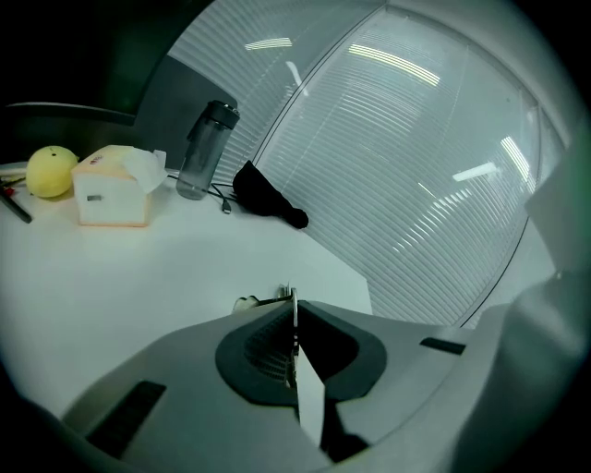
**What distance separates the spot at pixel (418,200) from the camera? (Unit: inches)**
~14.5 inches

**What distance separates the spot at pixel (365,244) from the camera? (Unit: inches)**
~17.9 inches

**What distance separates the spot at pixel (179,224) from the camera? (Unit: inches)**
~6.9 inches

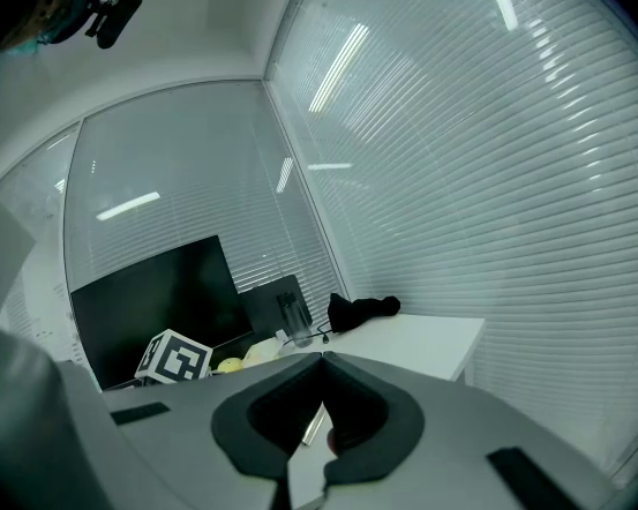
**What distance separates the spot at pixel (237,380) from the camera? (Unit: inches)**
~2.4 inches

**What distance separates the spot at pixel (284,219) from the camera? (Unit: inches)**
~32.6 inches

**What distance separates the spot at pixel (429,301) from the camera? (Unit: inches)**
~18.4 inches

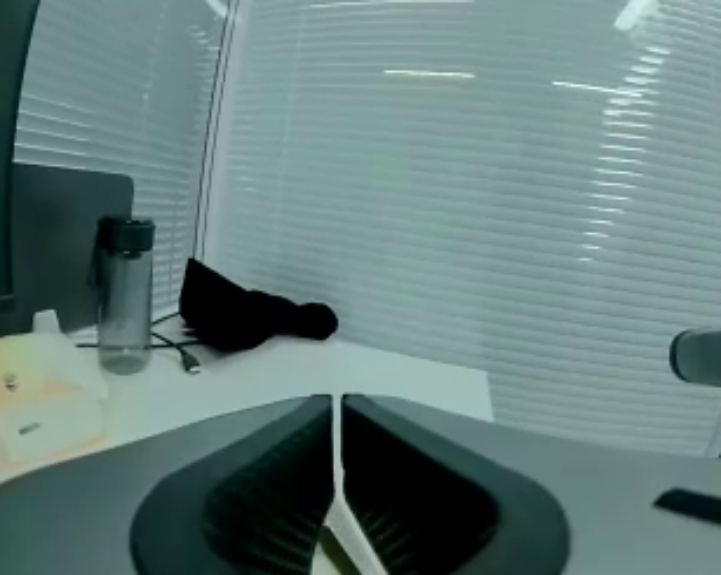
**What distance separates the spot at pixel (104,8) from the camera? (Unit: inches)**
~14.4 inches

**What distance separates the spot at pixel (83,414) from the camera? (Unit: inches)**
~10.3 inches

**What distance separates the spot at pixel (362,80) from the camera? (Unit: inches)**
~23.6 inches

